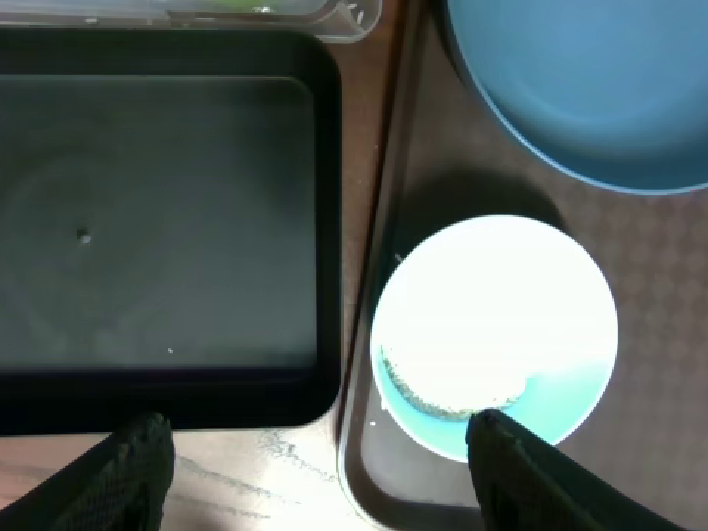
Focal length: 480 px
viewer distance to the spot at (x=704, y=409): 31 cm
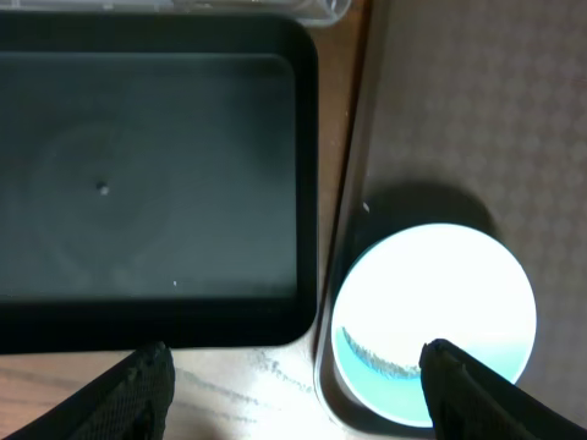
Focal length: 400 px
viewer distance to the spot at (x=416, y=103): 26 cm
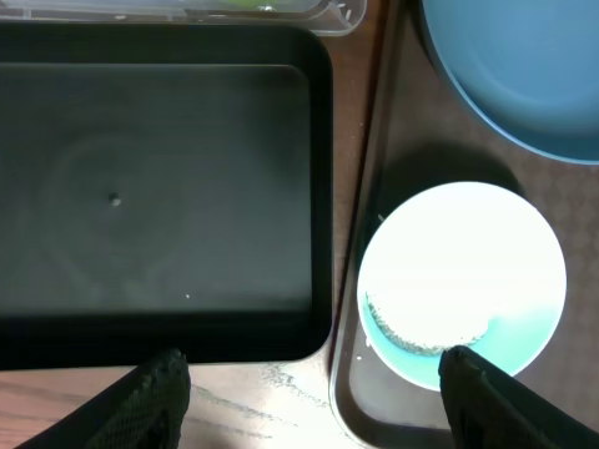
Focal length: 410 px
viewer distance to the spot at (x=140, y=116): 26 cm
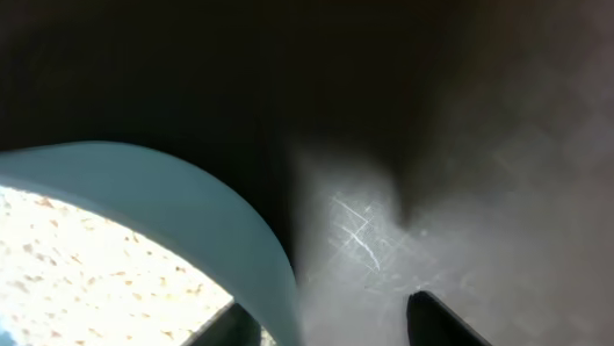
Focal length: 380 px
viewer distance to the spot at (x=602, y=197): 10 cm
